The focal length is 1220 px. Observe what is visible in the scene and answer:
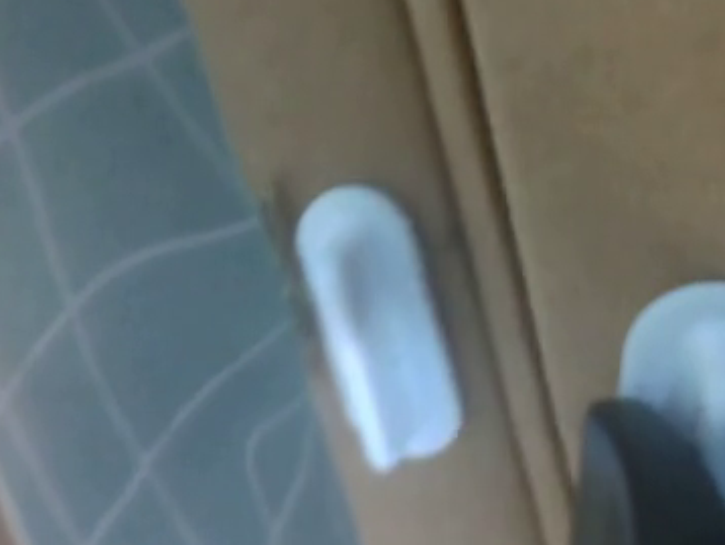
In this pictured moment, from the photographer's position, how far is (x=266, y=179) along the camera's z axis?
157 millimetres

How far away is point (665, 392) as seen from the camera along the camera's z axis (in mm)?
117

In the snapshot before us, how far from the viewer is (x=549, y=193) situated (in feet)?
0.39

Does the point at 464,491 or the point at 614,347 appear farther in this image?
the point at 464,491

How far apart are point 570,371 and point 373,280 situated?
0.110 feet

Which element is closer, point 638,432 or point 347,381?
point 638,432

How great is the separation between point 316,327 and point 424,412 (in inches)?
0.70

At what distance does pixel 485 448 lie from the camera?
0.16 m

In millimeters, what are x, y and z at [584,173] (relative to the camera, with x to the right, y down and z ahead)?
(20, -9, 115)

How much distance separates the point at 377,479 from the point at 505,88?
0.246 feet

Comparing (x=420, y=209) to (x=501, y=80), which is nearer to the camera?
(x=501, y=80)

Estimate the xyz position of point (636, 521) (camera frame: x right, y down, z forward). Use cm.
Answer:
(2.0, 1.8, 9.0)

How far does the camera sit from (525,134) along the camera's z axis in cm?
11.6

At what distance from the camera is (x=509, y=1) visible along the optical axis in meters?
0.11

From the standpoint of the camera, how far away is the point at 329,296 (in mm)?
155

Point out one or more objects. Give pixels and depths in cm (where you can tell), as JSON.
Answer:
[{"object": "white handle", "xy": [709, 355], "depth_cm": 11.3}, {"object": "window", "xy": [39, 264]}]

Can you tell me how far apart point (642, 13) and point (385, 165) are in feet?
0.16

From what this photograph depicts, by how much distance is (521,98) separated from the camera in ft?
0.38
